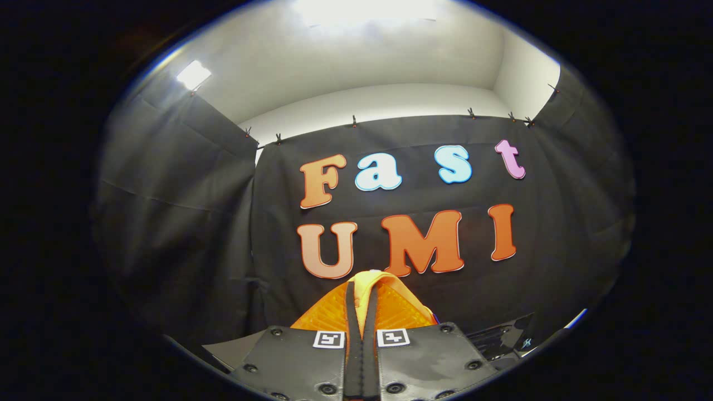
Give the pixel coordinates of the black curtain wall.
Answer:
[167, 222]

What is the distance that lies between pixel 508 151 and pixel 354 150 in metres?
0.971

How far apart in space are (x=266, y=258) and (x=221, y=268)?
0.274m

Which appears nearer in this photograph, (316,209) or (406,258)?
(406,258)

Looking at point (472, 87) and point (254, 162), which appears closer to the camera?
point (254, 162)

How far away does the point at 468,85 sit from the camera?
4.077 feet

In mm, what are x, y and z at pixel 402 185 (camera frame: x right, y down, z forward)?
(195, -97, 841)

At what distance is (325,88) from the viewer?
4.816 ft

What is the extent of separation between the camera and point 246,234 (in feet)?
2.533

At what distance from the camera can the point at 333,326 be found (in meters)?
0.075

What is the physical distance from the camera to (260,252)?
2.635 feet

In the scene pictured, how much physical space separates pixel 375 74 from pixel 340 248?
5.769 ft

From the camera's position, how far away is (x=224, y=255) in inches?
24.25

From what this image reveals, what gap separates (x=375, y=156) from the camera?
36.33 inches

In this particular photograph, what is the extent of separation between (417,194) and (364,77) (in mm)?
1481

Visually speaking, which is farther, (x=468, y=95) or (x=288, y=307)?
(x=468, y=95)

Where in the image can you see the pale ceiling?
[361,55]

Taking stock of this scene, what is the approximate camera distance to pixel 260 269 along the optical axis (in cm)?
78.3

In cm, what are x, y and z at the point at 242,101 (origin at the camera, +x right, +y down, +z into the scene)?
(-139.2, -136.0, 137.2)
